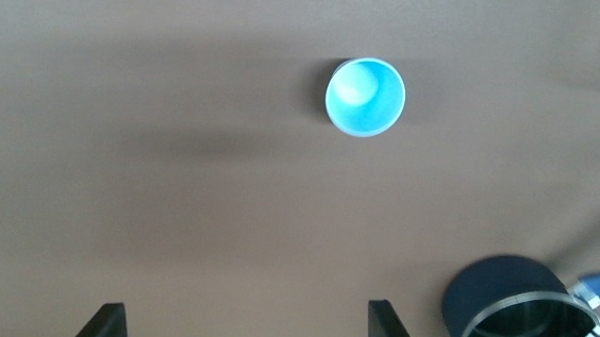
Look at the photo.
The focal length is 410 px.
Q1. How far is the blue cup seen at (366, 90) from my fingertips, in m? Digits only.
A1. 0.354

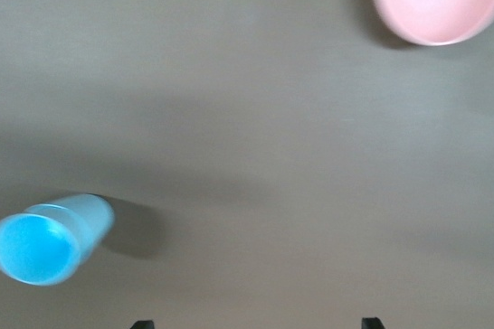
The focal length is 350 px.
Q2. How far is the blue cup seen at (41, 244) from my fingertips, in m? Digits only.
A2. 0.357

